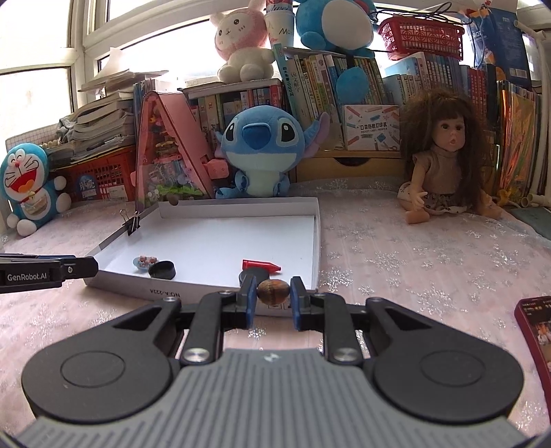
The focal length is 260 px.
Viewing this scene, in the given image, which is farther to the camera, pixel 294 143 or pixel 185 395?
pixel 294 143

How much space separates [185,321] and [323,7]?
606 mm

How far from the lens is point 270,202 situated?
0.424m

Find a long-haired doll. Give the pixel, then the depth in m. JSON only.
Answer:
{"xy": [444, 161], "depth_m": 0.371}

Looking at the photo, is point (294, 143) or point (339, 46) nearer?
point (294, 143)

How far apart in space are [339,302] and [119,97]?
621mm

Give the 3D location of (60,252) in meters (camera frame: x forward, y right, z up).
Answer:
(0.359, -0.404, -0.062)

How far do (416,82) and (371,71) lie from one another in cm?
10.5

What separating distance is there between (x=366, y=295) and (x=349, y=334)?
0.198 m

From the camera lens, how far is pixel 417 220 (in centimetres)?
36.9

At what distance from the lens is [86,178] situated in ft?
1.874

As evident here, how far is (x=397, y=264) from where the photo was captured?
11.07 inches

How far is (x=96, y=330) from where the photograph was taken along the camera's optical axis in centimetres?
5.7

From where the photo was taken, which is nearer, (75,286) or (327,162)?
(75,286)

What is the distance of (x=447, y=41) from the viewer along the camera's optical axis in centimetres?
38.2

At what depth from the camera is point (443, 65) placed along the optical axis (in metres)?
0.406

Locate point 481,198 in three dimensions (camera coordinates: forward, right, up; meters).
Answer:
(0.353, 0.381, 0.038)

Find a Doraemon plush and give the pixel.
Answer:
[29, 184]

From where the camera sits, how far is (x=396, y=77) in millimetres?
430
